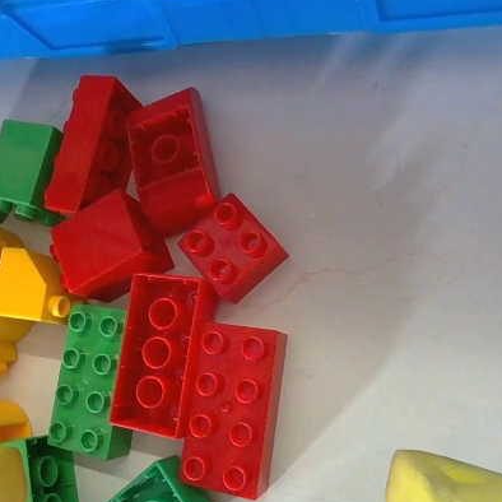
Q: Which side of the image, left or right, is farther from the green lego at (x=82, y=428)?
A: right
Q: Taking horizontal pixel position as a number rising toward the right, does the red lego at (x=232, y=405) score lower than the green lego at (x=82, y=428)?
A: no
